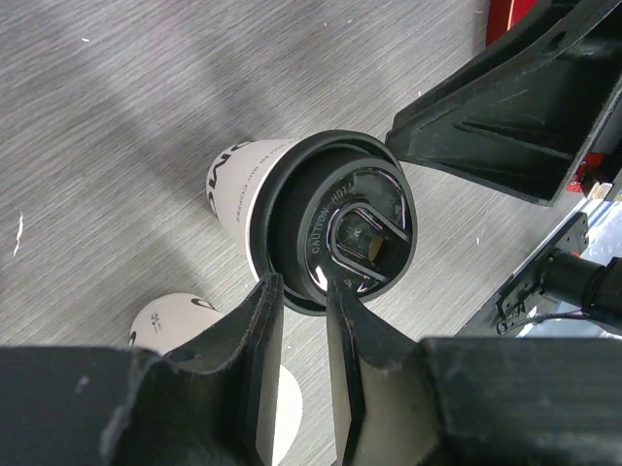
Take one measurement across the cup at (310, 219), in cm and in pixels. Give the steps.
Actual size ≈ 8.6 cm
Edge pixels: (239, 243), (409, 186)
Apparent size = sqrt((409 - 239)^2 + (243 - 186)^2) = 179 px
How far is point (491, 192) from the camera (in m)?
0.426
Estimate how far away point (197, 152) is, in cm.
24.9
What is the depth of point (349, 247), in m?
0.173
